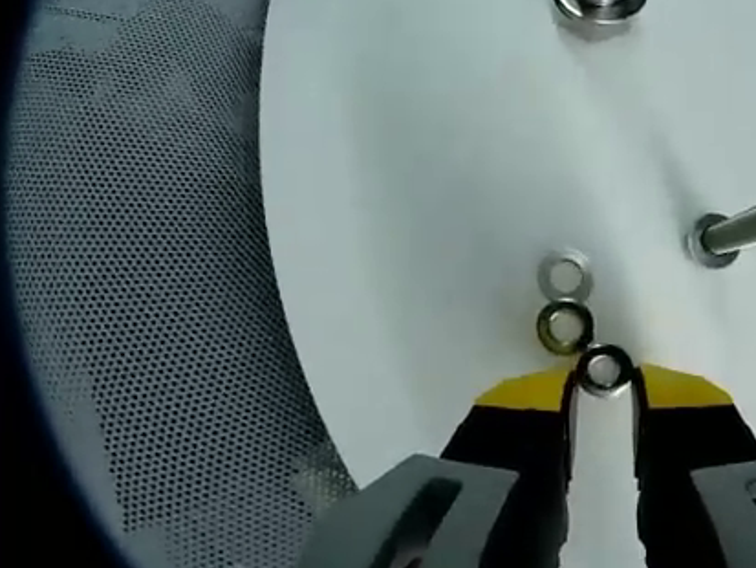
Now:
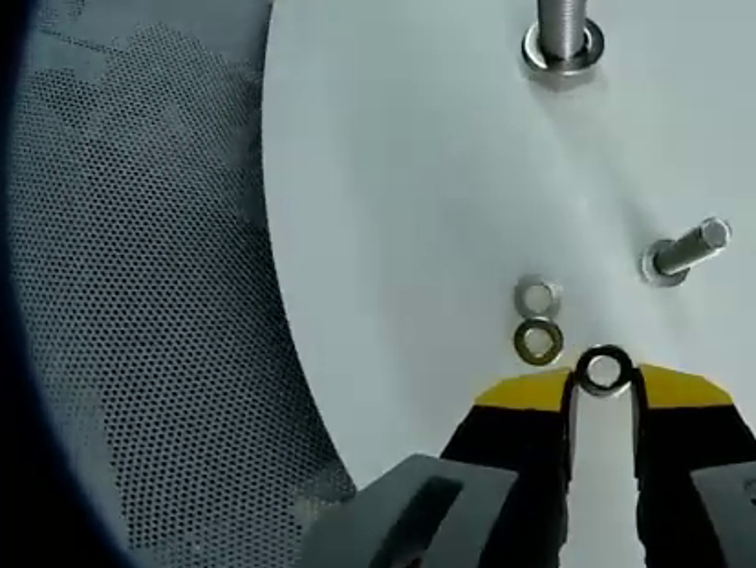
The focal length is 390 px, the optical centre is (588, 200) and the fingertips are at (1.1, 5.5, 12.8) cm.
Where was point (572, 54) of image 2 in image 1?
[610, 1]
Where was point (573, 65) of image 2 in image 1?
[611, 13]
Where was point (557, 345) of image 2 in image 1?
[587, 331]
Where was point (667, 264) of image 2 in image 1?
[717, 243]
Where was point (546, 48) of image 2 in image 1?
out of view
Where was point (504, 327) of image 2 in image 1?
[525, 310]
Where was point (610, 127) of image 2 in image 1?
[649, 84]
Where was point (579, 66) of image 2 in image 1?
[617, 16]
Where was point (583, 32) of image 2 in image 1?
out of view
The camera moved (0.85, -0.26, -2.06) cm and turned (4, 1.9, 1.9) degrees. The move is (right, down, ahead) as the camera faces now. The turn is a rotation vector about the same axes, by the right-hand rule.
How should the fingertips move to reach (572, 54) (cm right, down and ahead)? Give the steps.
In image 1: (610, 1)
Lens distortion: too large to triangulate
Depth by eye ≈ 15.9 cm
Right of the camera ≈ -0.7 cm
Down from the camera ≈ -6.3 cm
Offset = (right, down, depth) − fingertips = (-0.7, -6.3, 15.9) − (1.1, 5.5, 12.8) = (-1.8, -11.8, 3.1) cm
If I closed now, would that point be between the fingertips? no
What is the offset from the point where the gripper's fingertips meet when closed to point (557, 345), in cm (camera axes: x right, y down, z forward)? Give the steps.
In image 1: (587, 331)
Lens distortion: small
With the camera's turn undone = (587, 331) rotated by (-4, -1.9, -1.9) degrees = (579, 362)
Parallax in x = 579 − 557 = 22 px
Pixels from centre = 579 − 588 = -9 px
Depth = (focal length × move right − pixels from centre × move ahead) / parallax = (390 × 0.85 − (-9) × (-2.06)) / 22 = (331.5 − 18.54) / 22 = 312.96 / 22 = 14.2 cm
Right of the camera ≈ -1.2 cm
Down from the camera ≈ 5.6 cm
Offset = (right, down, depth) − fingertips = (-1.2, 5.6, 14.2) − (1.1, 5.5, 12.8) = (-2.3, 0.1, 1.4) cm
If I closed now, would that point be between the fingertips? no
